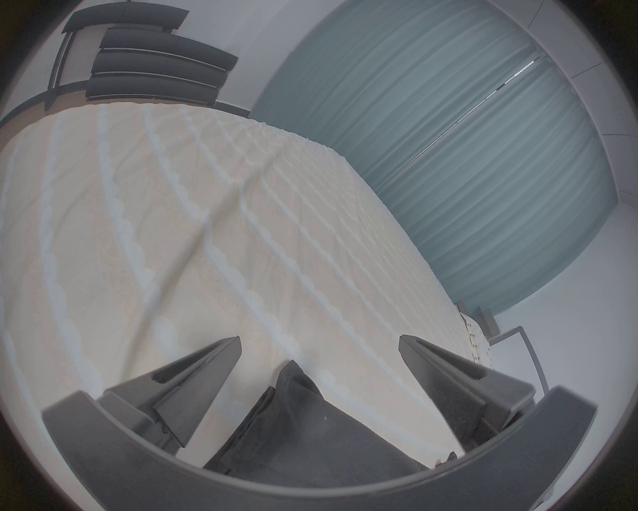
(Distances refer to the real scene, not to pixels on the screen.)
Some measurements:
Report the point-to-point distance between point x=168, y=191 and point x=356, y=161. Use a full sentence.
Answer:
The distance of point x=168, y=191 from point x=356, y=161 is about 145.0 cm.
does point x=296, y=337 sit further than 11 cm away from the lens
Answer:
Yes
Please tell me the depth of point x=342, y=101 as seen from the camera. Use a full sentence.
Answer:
The camera's distance to point x=342, y=101 comes out to 114.3 cm.
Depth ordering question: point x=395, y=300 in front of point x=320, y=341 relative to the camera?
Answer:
No
